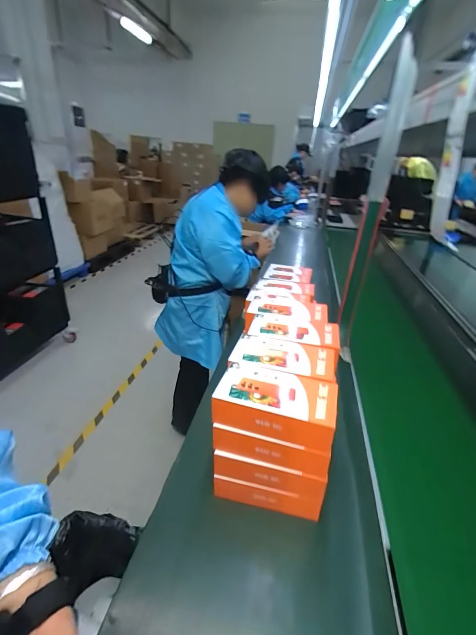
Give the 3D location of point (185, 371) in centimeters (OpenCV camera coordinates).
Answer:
(-23.9, 24.8, 141.7)

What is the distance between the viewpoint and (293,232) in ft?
9.123

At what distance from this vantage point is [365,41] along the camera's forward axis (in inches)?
75.65

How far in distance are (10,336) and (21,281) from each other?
320mm

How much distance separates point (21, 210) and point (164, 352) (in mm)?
1308

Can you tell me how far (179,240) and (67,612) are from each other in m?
1.032

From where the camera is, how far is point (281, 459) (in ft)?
1.616

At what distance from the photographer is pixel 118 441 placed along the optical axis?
1.754 metres

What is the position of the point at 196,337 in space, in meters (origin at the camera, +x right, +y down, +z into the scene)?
(-0.168, 0.079, 1.248)

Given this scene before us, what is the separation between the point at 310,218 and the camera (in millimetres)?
2698

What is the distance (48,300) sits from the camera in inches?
74.64

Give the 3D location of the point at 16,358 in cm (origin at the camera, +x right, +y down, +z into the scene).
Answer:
(-127.0, 23.4, 177.8)

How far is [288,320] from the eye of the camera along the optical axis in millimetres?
707

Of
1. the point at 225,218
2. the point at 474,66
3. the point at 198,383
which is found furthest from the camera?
the point at 198,383

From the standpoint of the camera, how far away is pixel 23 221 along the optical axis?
65.22 inches

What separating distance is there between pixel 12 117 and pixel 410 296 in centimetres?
227.5

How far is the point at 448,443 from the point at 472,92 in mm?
1003

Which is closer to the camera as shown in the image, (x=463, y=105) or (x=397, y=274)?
(x=463, y=105)

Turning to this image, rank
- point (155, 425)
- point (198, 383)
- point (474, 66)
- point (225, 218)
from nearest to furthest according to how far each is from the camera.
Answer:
1. point (474, 66)
2. point (225, 218)
3. point (198, 383)
4. point (155, 425)

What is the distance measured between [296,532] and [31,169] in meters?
1.986

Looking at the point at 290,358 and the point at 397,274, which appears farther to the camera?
the point at 397,274

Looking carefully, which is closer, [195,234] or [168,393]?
[195,234]

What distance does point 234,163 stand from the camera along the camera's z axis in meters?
1.120
